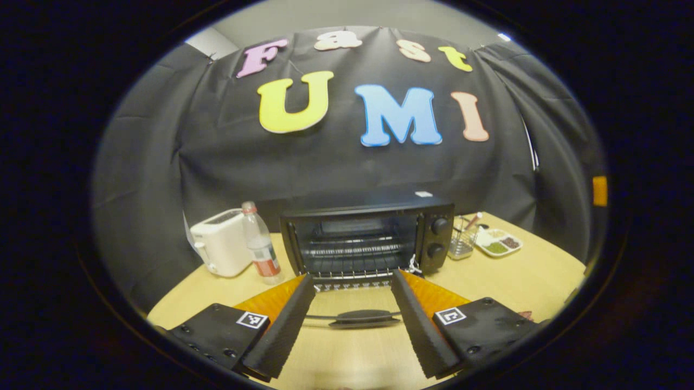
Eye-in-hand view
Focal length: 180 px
Query: ok so the black electric oven located at (368, 233) and point (304, 238), which one is further away from the camera in this shot
A) the black electric oven located at (368, 233) B) point (304, 238)
Result: A
Query: In this picture, how far from the camera is the white toaster located at (222, 249)?
A) 358 millimetres B) 112 millimetres C) 641 millimetres D) 200 millimetres
Result: A
Query: Which is nearest the camera out of point (320, 305) and point (353, 287)?
A) point (320, 305) B) point (353, 287)
Result: A
Query: How far away from the viewer does point (394, 142) sit?
A) 93 millimetres B) 660 millimetres C) 343 millimetres D) 178 millimetres
Result: B
Query: How far does the camera sit from point (326, 97)?
A) 615 millimetres B) 977 millimetres C) 387 millimetres
Result: A
Query: Which one's further back, point (351, 238) or point (476, 218)?
A) point (476, 218) B) point (351, 238)
Result: B
